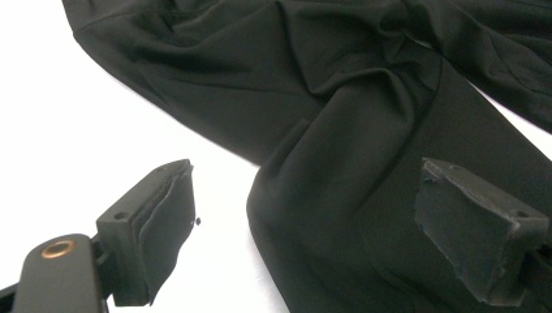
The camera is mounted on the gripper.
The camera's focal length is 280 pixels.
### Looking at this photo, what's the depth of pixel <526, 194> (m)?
Maybe 0.163 meters.

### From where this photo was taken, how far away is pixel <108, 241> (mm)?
Approximately 61 millimeters.

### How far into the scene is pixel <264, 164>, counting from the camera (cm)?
Somewhere near 16.3 centimeters.

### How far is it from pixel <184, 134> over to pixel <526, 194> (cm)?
Somewhere around 20.6 centimeters.

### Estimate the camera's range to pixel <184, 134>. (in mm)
That's 175 millimeters.

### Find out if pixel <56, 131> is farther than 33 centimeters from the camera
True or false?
False

